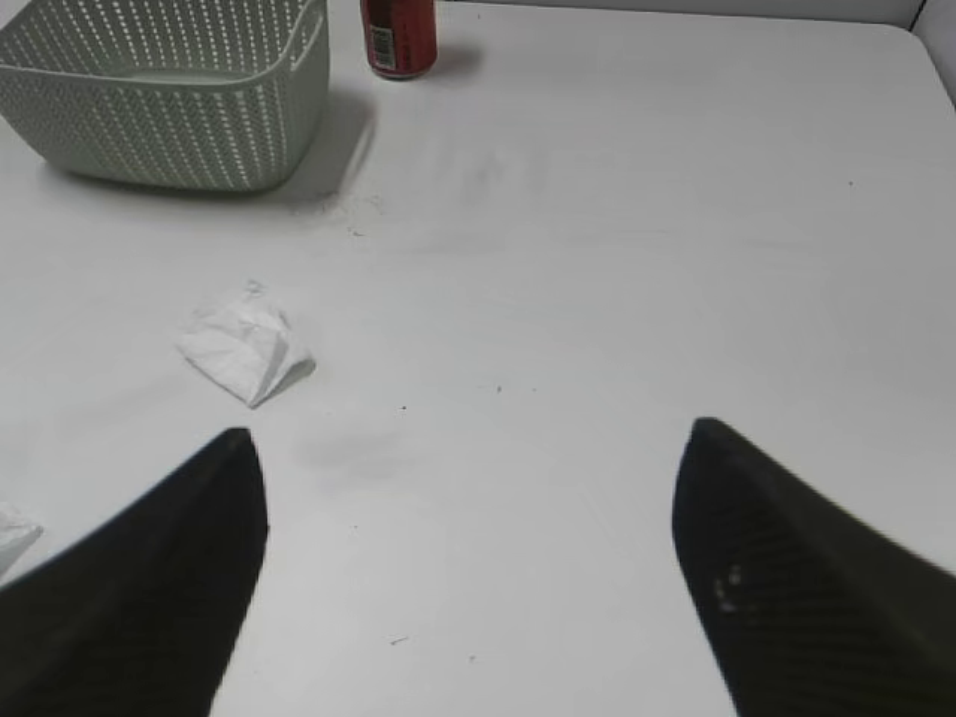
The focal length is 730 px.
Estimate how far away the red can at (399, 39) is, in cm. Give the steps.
Real size ≈ 5.2 cm
Edges: (366, 39), (435, 39)
Apparent size = 435 − 366 = 69 px
Distance = focal length × real size ÷ apparent size = 730 × 5.2 ÷ 69 = 55.0 cm
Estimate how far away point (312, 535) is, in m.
0.334
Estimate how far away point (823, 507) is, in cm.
9.1
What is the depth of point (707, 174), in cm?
49.5
